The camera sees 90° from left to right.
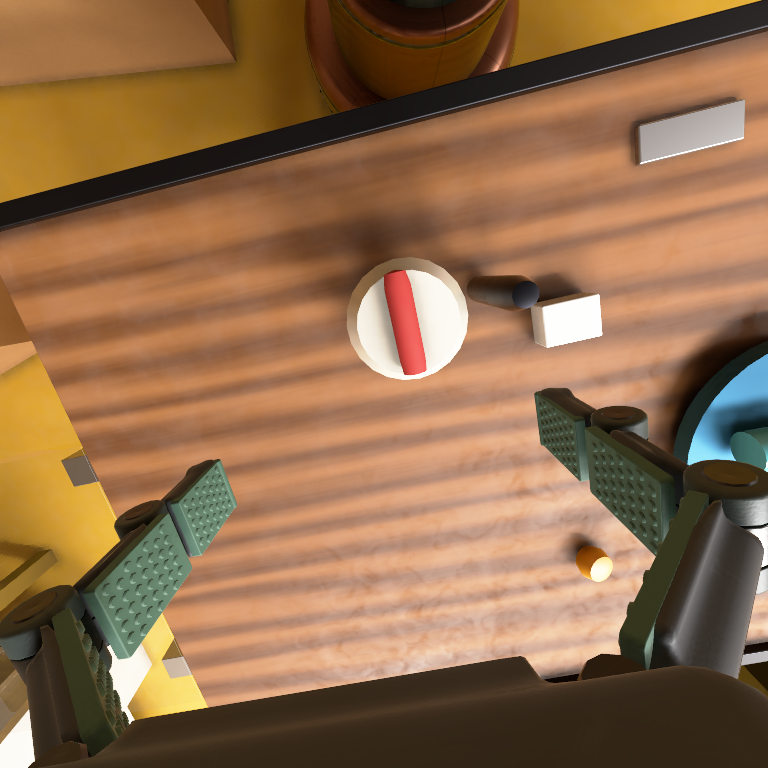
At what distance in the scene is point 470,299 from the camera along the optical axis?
415 millimetres

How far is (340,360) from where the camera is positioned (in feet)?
1.42

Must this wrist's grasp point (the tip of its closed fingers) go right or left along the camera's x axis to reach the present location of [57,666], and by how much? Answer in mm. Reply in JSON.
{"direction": "left", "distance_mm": 64}

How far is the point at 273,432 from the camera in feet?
1.50

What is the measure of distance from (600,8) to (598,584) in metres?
1.43

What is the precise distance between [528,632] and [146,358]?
24.34 inches

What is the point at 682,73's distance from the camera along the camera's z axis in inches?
14.14

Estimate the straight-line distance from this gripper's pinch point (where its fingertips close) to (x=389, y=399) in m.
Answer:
0.28

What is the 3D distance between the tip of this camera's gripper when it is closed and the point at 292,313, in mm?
291

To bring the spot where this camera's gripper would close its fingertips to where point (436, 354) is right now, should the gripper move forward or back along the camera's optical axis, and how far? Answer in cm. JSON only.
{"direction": "forward", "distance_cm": 13.2}

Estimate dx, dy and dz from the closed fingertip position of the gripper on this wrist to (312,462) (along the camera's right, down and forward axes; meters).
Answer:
(-0.086, 0.067, 0.300)

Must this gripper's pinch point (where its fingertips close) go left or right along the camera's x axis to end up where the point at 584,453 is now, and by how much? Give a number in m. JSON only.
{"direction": "right", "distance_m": 0.071}

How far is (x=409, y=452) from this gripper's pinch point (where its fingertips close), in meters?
0.30

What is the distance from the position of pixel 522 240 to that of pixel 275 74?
109.2cm

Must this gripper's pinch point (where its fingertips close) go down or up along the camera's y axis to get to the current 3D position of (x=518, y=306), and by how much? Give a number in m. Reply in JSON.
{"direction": "up", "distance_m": 0.086}

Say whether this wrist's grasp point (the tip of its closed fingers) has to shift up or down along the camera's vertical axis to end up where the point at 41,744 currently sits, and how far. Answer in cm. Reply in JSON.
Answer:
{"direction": "down", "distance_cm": 3.6}

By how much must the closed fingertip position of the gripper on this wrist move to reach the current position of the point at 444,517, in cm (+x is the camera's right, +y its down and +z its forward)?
(8.0, 14.2, 32.1)

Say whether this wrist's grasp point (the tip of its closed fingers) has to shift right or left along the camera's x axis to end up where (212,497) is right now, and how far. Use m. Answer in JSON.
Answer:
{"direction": "left", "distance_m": 0.069}

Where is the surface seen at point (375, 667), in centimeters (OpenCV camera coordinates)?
(-1.2, 41.5, 55.7)

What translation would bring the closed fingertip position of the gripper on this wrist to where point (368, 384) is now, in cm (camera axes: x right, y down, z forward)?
(-1.6, -2.9, 27.3)
